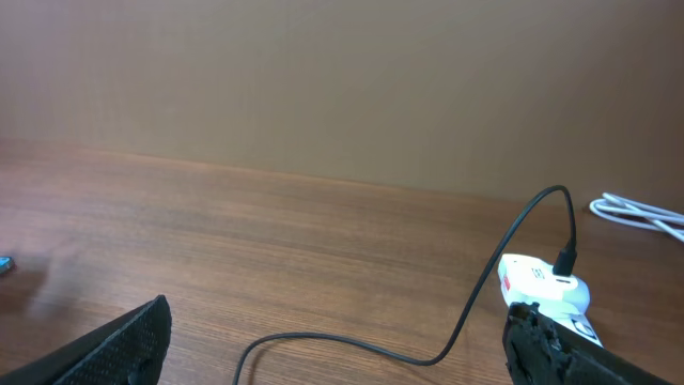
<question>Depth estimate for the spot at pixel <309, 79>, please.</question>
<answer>Close to 0.563 m.</answer>
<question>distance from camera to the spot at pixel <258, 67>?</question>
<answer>I'd say 0.570 m.</answer>
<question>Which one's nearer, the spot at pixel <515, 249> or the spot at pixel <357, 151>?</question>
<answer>The spot at pixel <515, 249> sits closer.</answer>
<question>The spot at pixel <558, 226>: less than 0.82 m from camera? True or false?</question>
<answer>true</answer>
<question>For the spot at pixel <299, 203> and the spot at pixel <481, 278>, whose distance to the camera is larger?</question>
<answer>I'd go with the spot at pixel <299, 203>.</answer>
